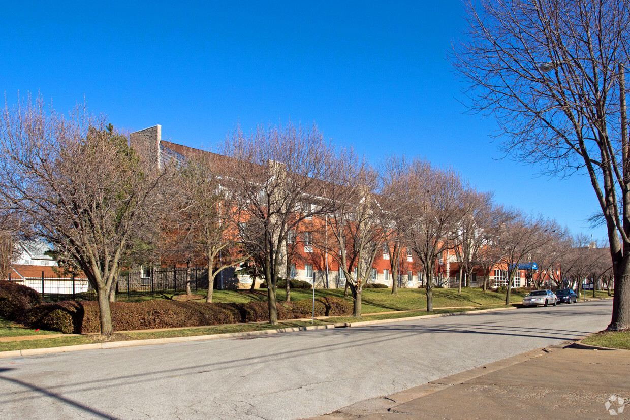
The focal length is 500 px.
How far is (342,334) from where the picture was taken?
17828 mm

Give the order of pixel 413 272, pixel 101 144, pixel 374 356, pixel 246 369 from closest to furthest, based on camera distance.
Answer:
pixel 246 369 < pixel 374 356 < pixel 101 144 < pixel 413 272

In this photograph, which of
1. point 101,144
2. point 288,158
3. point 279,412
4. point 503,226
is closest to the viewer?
point 279,412

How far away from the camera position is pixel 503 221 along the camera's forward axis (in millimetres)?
47844

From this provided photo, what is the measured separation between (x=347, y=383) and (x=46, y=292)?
35.7 metres

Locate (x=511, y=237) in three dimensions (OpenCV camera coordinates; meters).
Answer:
(17.22, 2.41, 43.47)

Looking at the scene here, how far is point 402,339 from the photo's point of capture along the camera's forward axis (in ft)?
51.7

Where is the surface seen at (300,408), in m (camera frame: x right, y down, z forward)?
(-0.20, 2.75, 6.89)

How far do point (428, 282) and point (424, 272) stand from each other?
93.5 ft

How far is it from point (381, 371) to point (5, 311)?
16.6 m

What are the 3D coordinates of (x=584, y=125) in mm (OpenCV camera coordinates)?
(7839, -2472, 14445)

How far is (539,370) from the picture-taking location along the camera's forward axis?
9547mm

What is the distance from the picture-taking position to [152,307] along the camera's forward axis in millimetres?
19719

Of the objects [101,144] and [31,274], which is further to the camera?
[31,274]

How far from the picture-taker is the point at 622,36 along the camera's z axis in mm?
13102

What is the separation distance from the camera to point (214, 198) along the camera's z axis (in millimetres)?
26312

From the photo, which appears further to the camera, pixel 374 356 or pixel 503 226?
pixel 503 226

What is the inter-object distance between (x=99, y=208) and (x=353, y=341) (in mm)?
9143

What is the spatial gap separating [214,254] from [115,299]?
6504 millimetres

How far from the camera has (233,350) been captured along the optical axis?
43.9 ft

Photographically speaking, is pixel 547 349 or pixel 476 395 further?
pixel 547 349

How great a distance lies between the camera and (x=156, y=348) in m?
14.8

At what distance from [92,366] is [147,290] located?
85.3 feet
